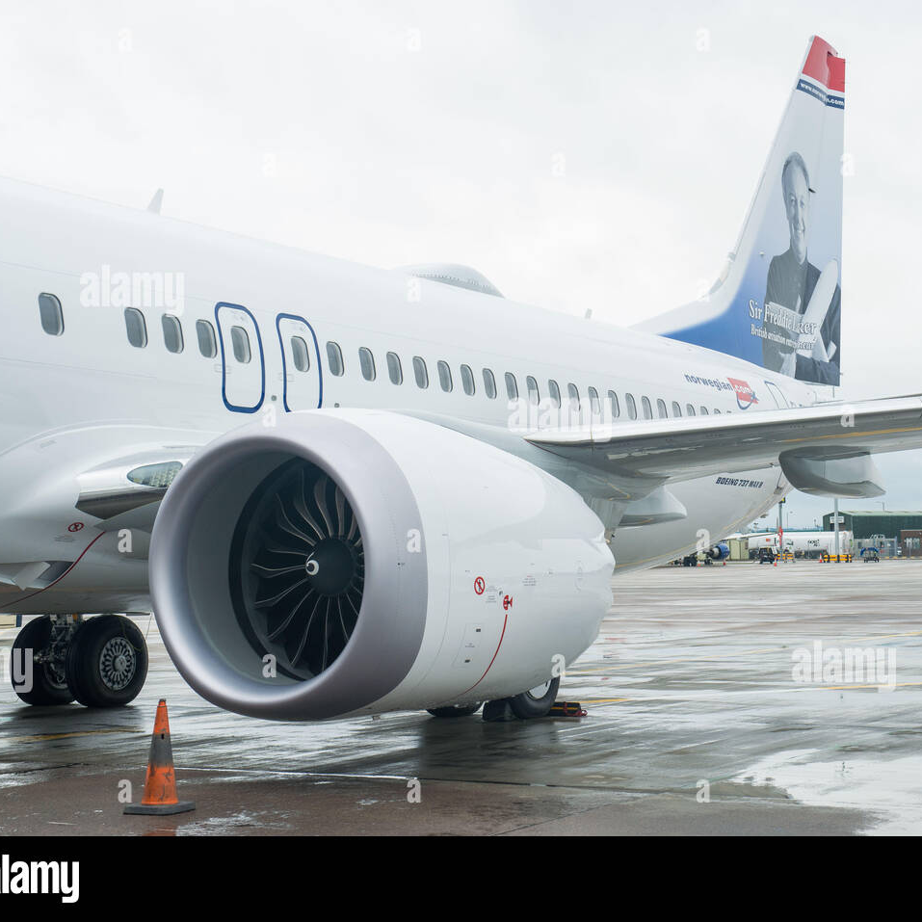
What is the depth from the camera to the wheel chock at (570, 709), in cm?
1067.2
